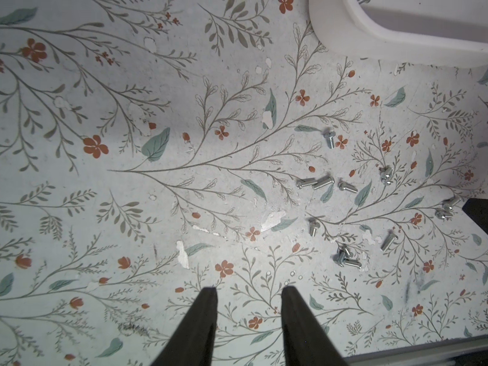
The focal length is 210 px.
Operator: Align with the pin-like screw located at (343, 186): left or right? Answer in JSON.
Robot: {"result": "right"}
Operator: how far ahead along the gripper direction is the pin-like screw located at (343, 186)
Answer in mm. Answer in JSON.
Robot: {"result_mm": 131}
